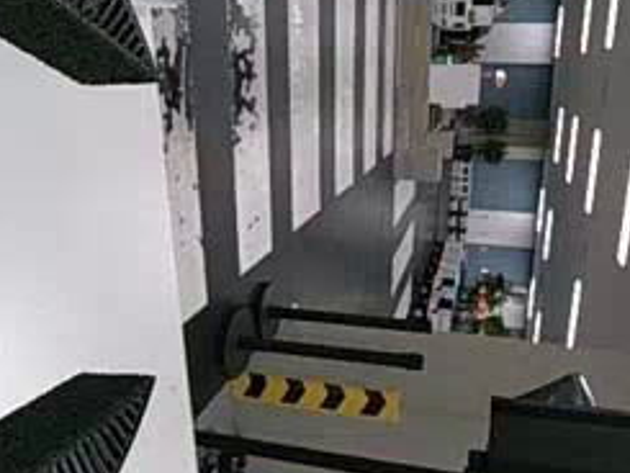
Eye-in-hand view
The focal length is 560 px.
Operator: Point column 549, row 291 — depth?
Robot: 1109.9 cm
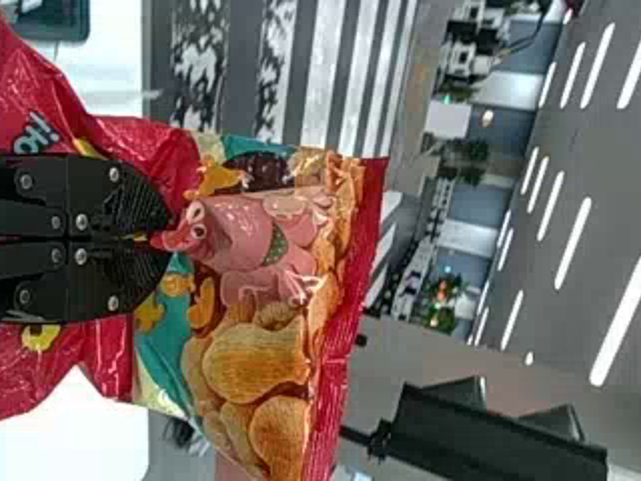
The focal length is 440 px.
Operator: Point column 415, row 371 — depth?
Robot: 268.4 cm
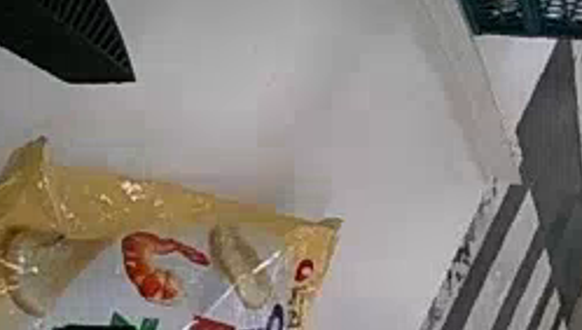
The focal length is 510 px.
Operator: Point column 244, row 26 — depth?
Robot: 33.7 cm
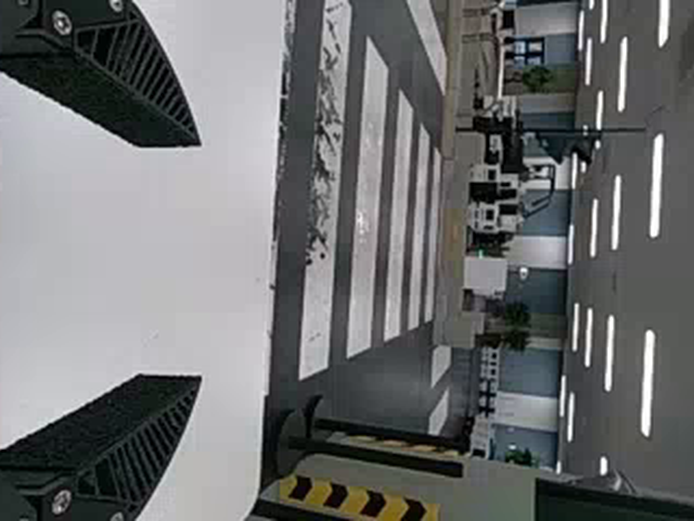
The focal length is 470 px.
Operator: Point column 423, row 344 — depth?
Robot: 585.1 cm
